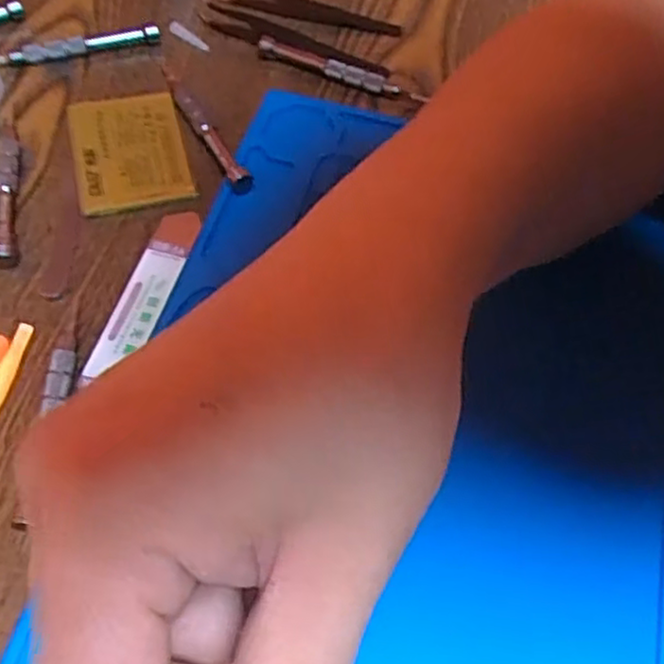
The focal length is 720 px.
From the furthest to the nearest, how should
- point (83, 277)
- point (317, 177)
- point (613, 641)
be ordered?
point (317, 177) → point (83, 277) → point (613, 641)

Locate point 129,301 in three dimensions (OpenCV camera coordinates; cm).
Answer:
(-9.2, -1.4, 32.7)

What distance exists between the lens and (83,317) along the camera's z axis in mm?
325

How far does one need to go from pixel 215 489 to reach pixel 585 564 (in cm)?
19.8

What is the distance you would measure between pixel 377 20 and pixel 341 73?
0.062 m

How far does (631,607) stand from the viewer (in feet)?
0.880

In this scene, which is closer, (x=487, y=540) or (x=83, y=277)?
(x=487, y=540)

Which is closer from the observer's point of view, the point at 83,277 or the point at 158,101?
the point at 83,277

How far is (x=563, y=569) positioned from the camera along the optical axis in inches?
10.69

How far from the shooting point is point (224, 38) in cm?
42.3

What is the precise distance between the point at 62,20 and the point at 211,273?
21.3 cm

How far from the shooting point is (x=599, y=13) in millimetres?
265

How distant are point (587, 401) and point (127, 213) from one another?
0.232m

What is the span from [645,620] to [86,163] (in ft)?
1.062

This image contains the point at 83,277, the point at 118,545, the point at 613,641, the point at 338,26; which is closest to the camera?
the point at 118,545

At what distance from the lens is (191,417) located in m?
0.127

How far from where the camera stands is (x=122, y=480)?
121mm

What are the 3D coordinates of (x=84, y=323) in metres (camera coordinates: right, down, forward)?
(-0.111, -0.004, 0.324)

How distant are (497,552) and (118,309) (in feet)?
0.629

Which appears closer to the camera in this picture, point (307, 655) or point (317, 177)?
point (307, 655)

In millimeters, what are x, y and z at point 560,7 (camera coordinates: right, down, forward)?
(83, -118, 261)

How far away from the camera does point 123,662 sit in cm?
11.9

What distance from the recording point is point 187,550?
4.83 inches
